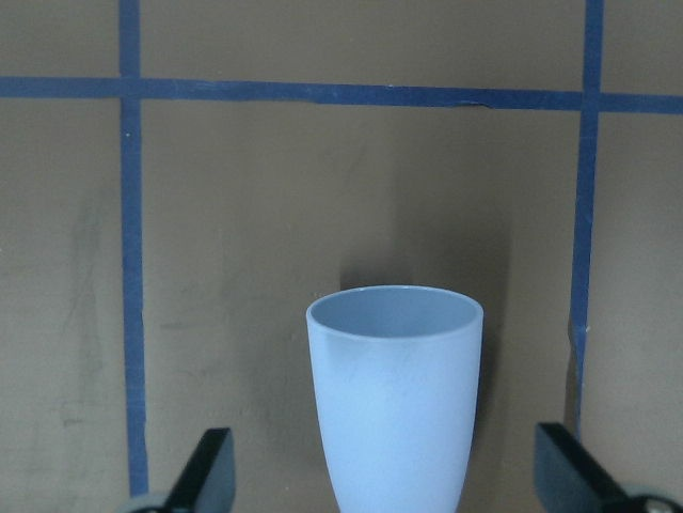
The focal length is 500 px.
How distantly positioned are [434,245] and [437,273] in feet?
0.05

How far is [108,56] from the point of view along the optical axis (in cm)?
24.4

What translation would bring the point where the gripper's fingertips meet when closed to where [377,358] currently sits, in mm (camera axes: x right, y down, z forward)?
(1, -18, 35)

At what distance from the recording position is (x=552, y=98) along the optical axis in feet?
0.85

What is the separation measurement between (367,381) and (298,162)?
0.12 m

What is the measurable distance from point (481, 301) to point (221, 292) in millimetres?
139

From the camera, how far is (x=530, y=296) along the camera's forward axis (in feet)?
0.89

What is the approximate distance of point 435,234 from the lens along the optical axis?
264 millimetres

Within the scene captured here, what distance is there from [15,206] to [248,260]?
0.12m

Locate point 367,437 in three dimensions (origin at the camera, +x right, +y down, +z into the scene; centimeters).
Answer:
(1.0, 7.5, 20.7)

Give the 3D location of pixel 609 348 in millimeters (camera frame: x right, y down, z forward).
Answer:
(149, 52, 277)

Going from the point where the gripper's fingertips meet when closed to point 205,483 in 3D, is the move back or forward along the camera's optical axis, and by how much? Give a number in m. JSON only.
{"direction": "back", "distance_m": 0.044}

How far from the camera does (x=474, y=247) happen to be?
266mm

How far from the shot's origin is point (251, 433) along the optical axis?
26.9cm

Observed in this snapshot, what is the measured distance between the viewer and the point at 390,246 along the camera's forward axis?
0.862 feet

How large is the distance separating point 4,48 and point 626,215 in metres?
0.33

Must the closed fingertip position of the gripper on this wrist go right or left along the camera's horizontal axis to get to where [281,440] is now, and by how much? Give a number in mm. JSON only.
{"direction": "left", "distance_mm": 46}

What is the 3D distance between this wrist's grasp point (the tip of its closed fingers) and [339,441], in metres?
0.06

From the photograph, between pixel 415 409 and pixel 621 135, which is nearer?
pixel 415 409

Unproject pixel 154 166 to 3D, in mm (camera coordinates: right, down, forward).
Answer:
(-96, -46, 251)

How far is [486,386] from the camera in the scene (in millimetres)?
275

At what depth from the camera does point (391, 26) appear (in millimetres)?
252

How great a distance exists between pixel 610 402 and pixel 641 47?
0.19 m

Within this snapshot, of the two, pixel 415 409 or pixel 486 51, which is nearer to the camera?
pixel 415 409

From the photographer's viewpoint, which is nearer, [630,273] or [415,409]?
[415,409]
